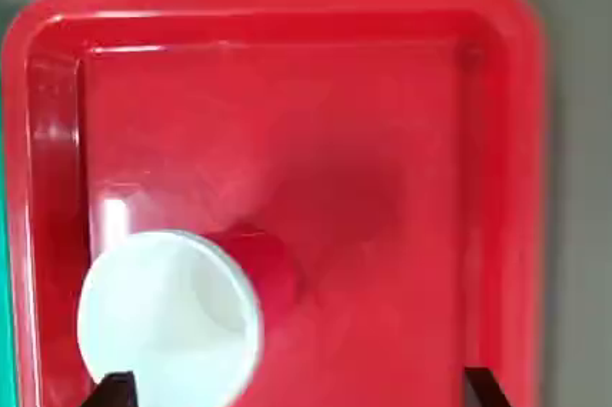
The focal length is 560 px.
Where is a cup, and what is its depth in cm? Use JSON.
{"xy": [172, 299], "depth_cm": 19.8}
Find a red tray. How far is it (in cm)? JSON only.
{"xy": [351, 119], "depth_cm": 29.2}
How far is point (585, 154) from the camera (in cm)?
28.3
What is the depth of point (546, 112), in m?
0.283
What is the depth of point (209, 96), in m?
0.298
